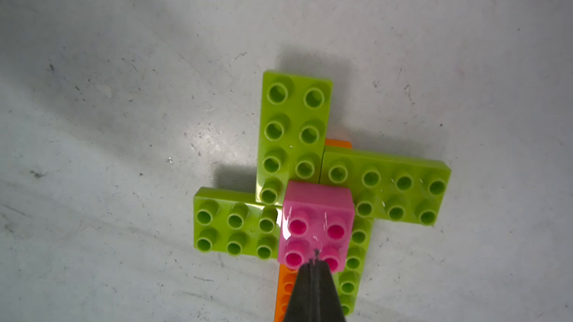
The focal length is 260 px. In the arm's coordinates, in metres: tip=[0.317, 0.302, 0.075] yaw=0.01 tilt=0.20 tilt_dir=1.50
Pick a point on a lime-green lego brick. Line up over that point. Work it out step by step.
Lime-green lego brick: at (296, 98)
Going straight down, the gripper lands at: (317, 241)
Error right in the image ≈ -0.009 m
Error up in the image ≈ 0.058 m
Image right, in the arm's axes = (cos(yaw), sin(yaw)) = (cos(0.01), sin(0.01)) = (1.000, 0.010)
Image up, in the arm's axes = (-sin(yaw), cos(yaw)) = (-0.010, 1.000)
Move = error right * image right + error up * image up = -0.009 * (1.000, 0.010) + 0.058 * (-0.010, 1.000) = (-0.010, 0.058) m
New position = tip + move = (0.317, 0.302) + (-0.010, 0.058) = (0.307, 0.360) m
Length of the move = sqrt((-0.010)^2 + 0.058^2) = 0.059 m
Lined up before the move (within 0.02 m)? 0.059 >= 0.02, so no
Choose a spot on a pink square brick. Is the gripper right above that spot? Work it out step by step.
Pink square brick: at (317, 223)
Going straight down, the gripper lands at: (317, 241)
Error right in the image ≈ 0.000 m
Error up in the image ≈ 0.008 m
Image right, in the arm's axes = (cos(yaw), sin(yaw)) = (cos(0.01), sin(0.01)) = (1.000, 0.010)
Image up, in the arm's axes = (-sin(yaw), cos(yaw)) = (-0.010, 1.000)
Move = error right * image right + error up * image up = 0.000 * (1.000, 0.010) + 0.008 * (-0.010, 1.000) = (0.000, 0.008) m
New position = tip + move = (0.317, 0.302) + (0.000, 0.008) = (0.317, 0.310) m
Length of the move = sqrt(0.000^2 + 0.008^2) = 0.008 m
Lined up (within 0.02 m)? 0.008 < 0.02, so yes
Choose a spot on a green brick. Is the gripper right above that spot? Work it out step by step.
Green brick: at (236, 228)
Going straight down, the gripper lands at: (317, 241)
Error right in the image ≈ -0.041 m
Error up in the image ≈ -0.005 m (measured parallel to the ground, though from here the point appears above the landing spot)
Image right, in the arm's axes = (cos(yaw), sin(yaw)) = (cos(0.01), sin(0.01)) = (1.000, 0.010)
Image up, in the arm's axes = (-sin(yaw), cos(yaw)) = (-0.010, 1.000)
Move = error right * image right + error up * image up = -0.041 * (1.000, 0.010) + (-0.005) * (-0.010, 1.000) = (-0.041, -0.005) m
New position = tip + move = (0.317, 0.302) + (-0.041, -0.005) = (0.276, 0.297) m
Length of the move = sqrt((-0.041)^2 + (-0.005)^2) = 0.041 m
Lined up (within 0.02 m)? 0.041 >= 0.02, so no
